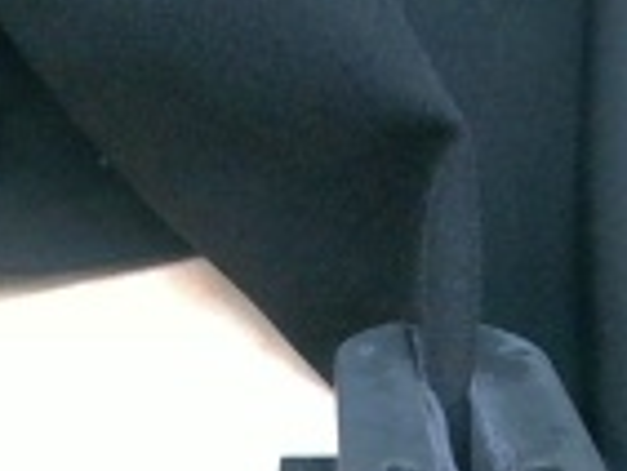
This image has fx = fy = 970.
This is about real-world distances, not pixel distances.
[INFO] pixel column 300, row 131 to pixel column 144, row 299 straight line: 2.9 centimetres
[INFO] viewer distance to pixel column 300, row 131: 11.2 centimetres
[INFO] pixel column 144, row 299 distance from viewpoint: 12.1 centimetres
[INFO] distance camera to pixel column 113, row 273: 12.5 centimetres
[INFO] estimated depth of pixel column 42, row 224: 12.8 centimetres
[INFO] depth at pixel column 522, row 282: 12.7 centimetres
[INFO] pixel column 68, row 437 / pixel column 28, row 362 distance: 1.2 centimetres
[INFO] pixel column 68, row 437 depth from viewpoint: 12.5 centimetres
